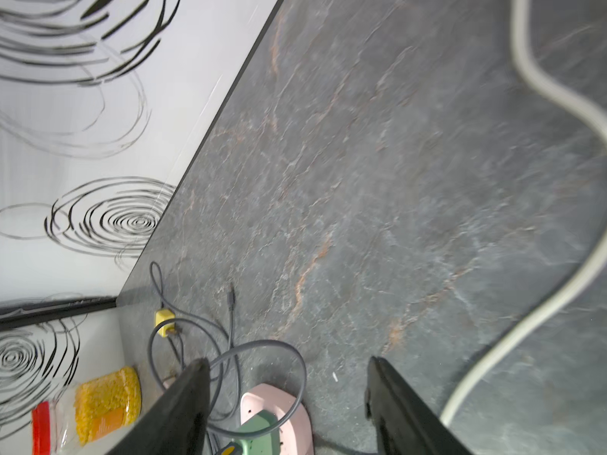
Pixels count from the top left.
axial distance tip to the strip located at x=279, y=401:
0.12 m
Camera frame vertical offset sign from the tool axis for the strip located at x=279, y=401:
down
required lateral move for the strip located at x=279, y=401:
left
